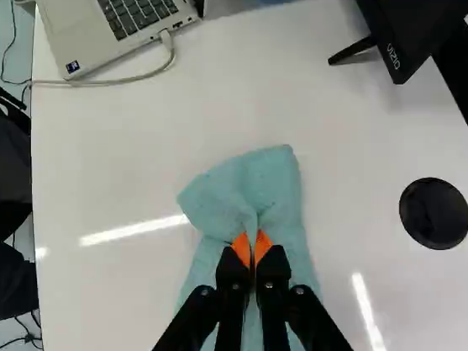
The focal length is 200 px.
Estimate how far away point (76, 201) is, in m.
0.26
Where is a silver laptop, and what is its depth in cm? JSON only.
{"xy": [118, 20], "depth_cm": 29.7}
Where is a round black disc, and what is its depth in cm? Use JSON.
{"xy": [435, 215], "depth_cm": 24.5}
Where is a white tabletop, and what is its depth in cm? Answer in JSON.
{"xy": [101, 163], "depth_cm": 26.5}
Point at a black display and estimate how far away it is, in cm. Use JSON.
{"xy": [411, 33], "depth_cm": 20.0}
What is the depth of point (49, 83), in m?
0.29
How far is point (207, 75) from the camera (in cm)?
29.0
